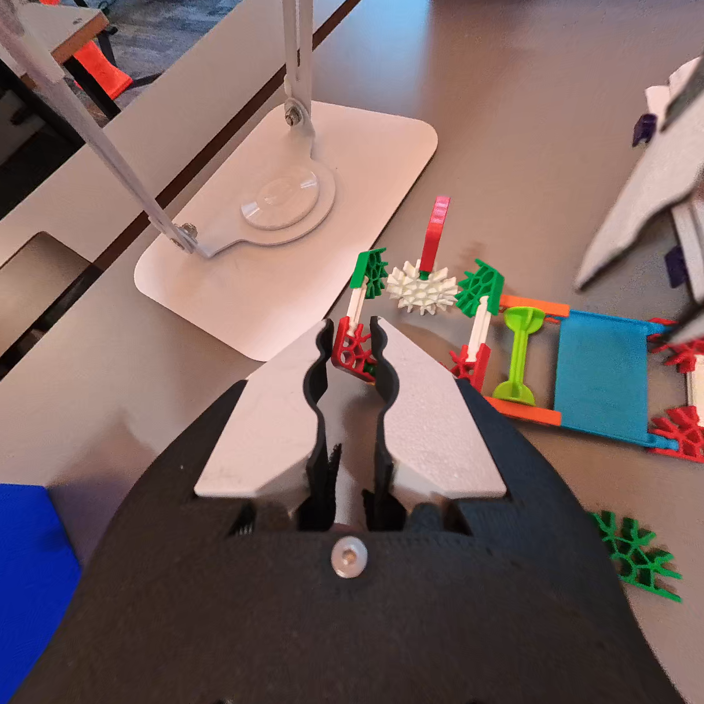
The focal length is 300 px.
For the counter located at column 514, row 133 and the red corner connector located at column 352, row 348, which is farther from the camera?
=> The counter sits farther back.
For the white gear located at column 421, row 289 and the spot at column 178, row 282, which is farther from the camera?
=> The spot at column 178, row 282 sits farther back.
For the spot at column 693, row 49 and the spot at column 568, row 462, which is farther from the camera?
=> The spot at column 693, row 49 sits farther back.
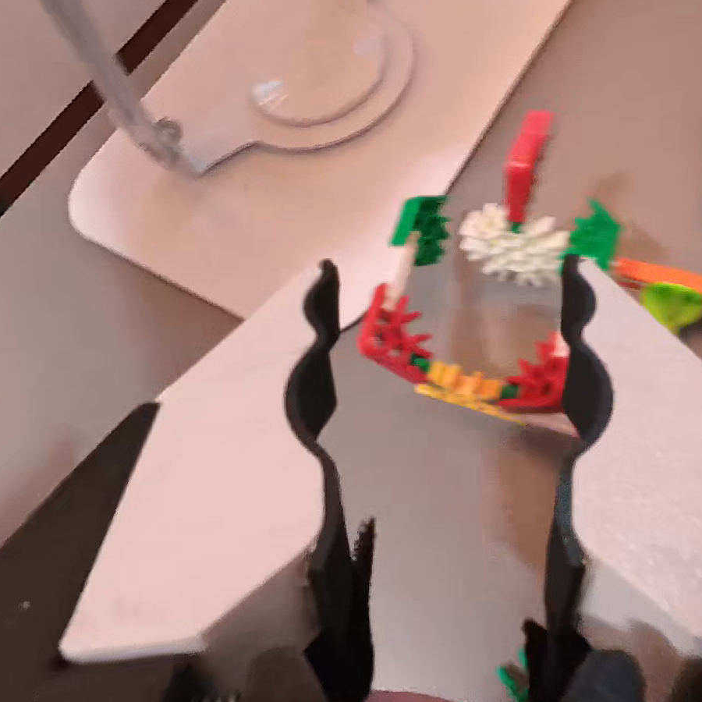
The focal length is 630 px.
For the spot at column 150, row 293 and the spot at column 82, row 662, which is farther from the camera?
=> The spot at column 150, row 293 sits farther back.
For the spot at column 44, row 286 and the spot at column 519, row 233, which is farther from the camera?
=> The spot at column 44, row 286 sits farther back.
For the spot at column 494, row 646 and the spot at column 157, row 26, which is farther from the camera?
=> The spot at column 157, row 26 sits farther back.
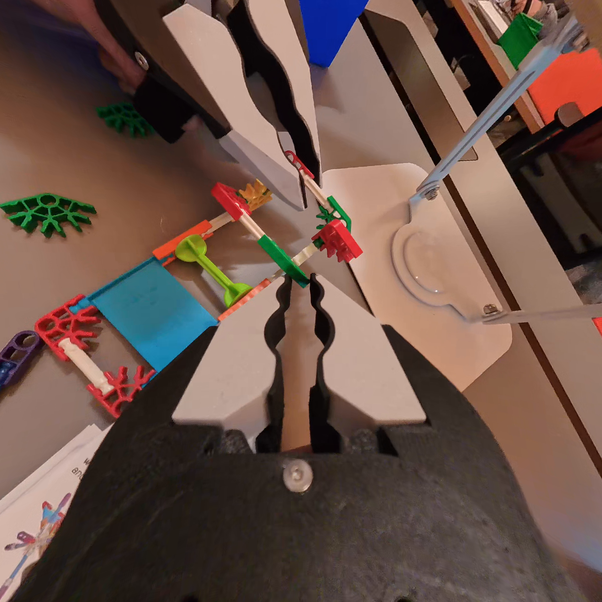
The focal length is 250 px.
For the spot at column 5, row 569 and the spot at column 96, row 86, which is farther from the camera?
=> The spot at column 96, row 86 sits farther back.
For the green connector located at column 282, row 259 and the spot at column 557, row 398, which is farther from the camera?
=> The spot at column 557, row 398 sits farther back.
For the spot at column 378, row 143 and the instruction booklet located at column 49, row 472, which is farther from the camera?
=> The spot at column 378, row 143 sits farther back.
